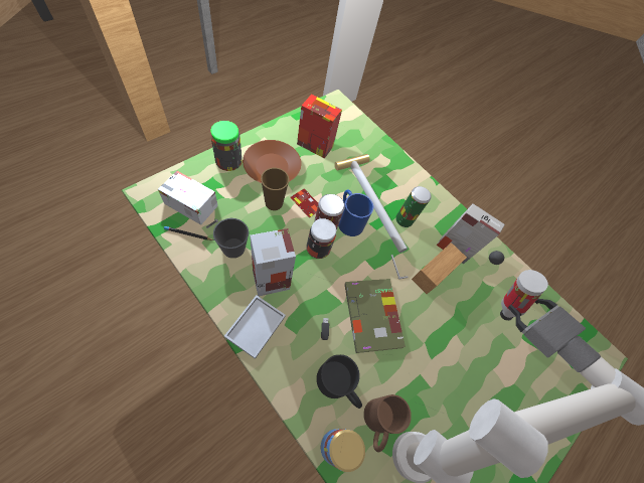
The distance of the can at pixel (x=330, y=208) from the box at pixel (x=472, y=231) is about 36 cm.
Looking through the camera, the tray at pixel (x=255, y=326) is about 82 cm away.
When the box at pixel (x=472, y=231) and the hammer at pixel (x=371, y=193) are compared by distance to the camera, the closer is the box.
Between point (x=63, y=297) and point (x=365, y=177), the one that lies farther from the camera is point (x=63, y=297).
